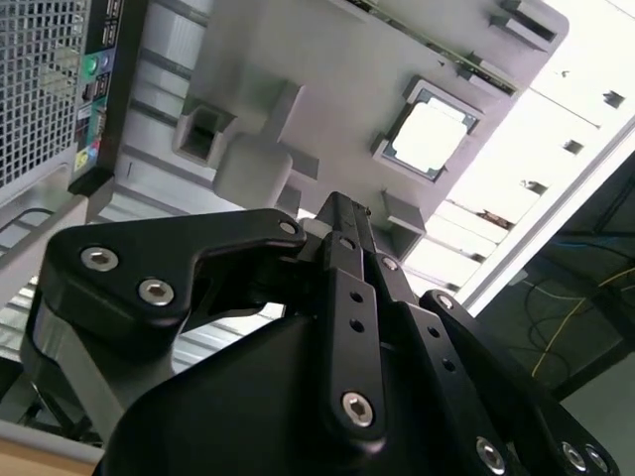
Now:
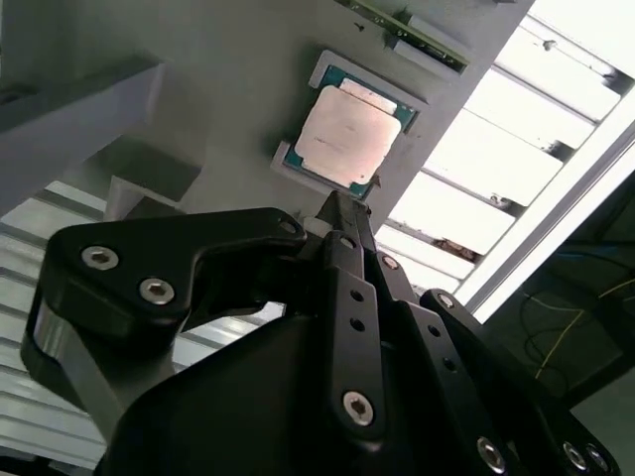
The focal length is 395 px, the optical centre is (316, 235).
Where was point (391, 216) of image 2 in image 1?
[450, 193]
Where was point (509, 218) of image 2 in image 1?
[535, 195]
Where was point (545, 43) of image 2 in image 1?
[563, 72]
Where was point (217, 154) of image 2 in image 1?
[332, 148]
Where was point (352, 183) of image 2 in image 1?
[429, 169]
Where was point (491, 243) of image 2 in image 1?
[521, 214]
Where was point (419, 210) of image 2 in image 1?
[472, 187]
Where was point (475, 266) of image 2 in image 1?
[505, 236]
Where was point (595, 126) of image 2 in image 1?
[597, 129]
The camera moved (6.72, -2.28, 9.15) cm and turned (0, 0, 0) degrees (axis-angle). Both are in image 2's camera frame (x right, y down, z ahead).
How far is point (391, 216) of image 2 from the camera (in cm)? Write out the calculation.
Same point in image 1: (450, 193)
Lens distortion: small
Without the rotation = (450, 193) rotated by (0, 0, 0) degrees = (450, 193)
Shift in x = 450 - 391 = 59 px
Pixels from centre = 450 - 316 = 134 px
Depth = (focal length * move right - pixels from centre * move ahead) / shift = (395 * 6.72 - 134 * 9.15) / 59 = (2654.4 - 1226.1) / 59 = 1428.3 / 59 = 24.2 cm
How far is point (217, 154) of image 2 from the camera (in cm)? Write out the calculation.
Same point in image 1: (332, 148)
Lens distortion: small
Without the rotation = (332, 148) rotated by (0, 0, 0) degrees = (332, 148)
Shift in x = 332 - 217 = 115 px
Pixels from centre = 332 - 316 = 16 px
Depth = (focal length * move right - pixels from centre * move ahead) / shift = (395 * 6.72 - 16 * 9.15) / 115 = (2654.4 - 146.4) / 115 = 2508 / 115 = 21.8 cm
